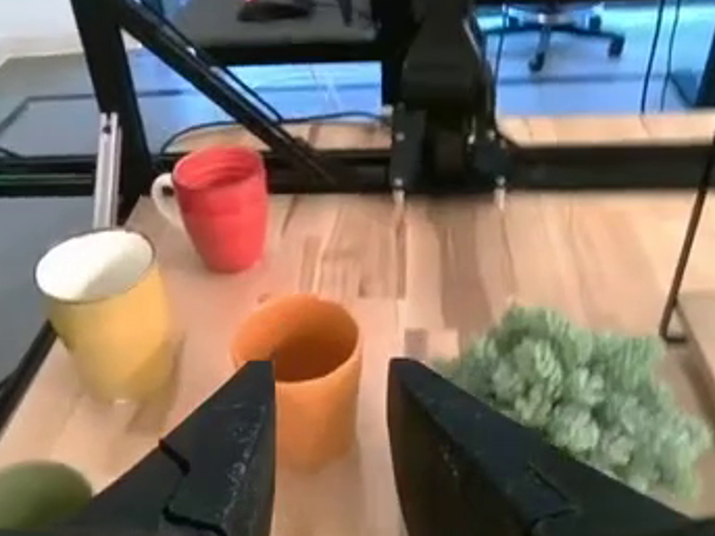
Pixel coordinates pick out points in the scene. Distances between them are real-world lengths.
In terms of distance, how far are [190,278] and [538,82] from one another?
268.7 centimetres

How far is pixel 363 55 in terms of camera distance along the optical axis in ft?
3.358

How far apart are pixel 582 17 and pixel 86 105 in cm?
240.6

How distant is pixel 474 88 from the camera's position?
67.1 centimetres

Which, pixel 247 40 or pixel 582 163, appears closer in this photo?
pixel 582 163

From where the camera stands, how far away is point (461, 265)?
65.9 cm

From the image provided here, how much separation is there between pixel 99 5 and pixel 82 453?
43.4 cm

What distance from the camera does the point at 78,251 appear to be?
1.675 feet

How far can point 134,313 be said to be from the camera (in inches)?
18.81

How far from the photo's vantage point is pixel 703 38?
3245mm

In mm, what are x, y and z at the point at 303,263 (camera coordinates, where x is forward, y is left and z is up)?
(670, 56, 4)

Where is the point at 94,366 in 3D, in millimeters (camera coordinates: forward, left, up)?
(498, 202, -75)

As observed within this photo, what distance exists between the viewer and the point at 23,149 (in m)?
2.624

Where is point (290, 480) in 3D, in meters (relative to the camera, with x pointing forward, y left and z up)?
(0.472, 0.048, -0.149)

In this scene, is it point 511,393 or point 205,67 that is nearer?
point 511,393

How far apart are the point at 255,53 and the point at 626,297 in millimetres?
664

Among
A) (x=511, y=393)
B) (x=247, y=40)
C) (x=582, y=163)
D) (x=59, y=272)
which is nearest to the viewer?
(x=511, y=393)

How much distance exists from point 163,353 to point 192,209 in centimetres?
14.3

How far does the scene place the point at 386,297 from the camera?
0.626 m

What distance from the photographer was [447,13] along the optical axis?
0.631 metres

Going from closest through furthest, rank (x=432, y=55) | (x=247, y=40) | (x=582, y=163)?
(x=432, y=55)
(x=582, y=163)
(x=247, y=40)

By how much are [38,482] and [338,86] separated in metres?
0.791

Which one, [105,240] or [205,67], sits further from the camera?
[205,67]
